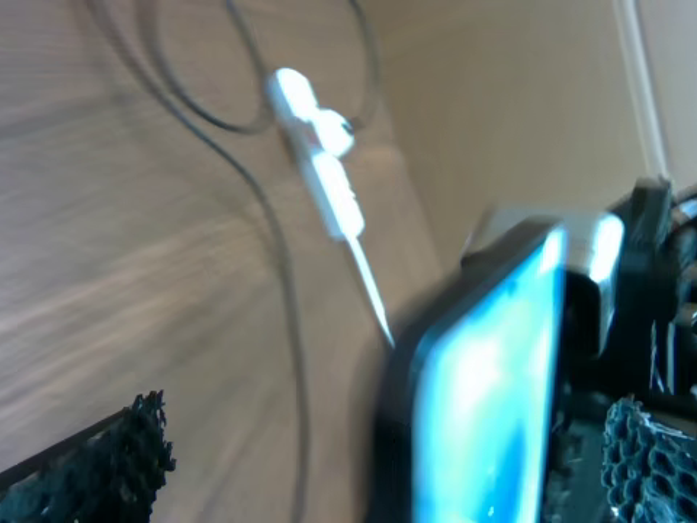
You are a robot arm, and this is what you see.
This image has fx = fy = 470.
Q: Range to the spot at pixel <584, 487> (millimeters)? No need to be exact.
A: I'd estimate 136 mm.
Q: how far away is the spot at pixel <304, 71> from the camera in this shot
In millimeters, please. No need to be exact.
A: It's about 638 mm away.
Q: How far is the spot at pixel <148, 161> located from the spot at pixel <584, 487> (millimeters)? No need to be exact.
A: My estimate is 361 mm.
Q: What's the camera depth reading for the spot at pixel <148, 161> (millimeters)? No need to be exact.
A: Depth: 378 mm.
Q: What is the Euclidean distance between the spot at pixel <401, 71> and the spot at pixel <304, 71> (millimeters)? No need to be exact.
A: I'd say 312 mm.
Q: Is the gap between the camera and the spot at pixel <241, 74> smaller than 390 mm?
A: no
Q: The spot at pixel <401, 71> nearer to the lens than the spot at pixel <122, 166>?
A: no
